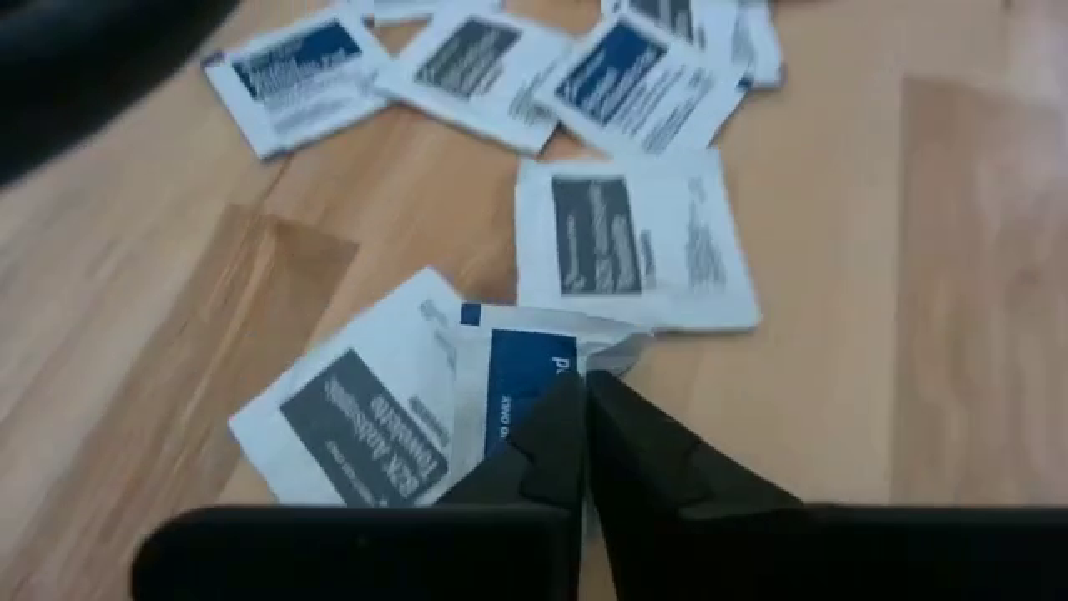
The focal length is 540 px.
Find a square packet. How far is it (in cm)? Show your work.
Pixel: (628, 251)
Edges: (516, 248), (736, 239)
Size in the image = sqrt((736 - 516)^2 + (248 - 239)^2) = 220 px
Physical size: about 5.5 cm
Depth = focal length * physical size / size in the image = 540 * 5.5 / 220 = 13.5 cm
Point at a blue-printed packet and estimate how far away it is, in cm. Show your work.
Pixel: (646, 99)
Edges: (568, 55), (717, 132)
Size in the image = sqrt((717 - 568)^2 + (132 - 55)^2) = 168 px
Physical size: about 5.1 cm
Depth = focal length * physical size / size in the image = 540 * 5.1 / 168 = 16.4 cm
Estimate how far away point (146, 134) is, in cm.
15.3
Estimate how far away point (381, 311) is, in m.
0.124
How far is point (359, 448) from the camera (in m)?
0.110
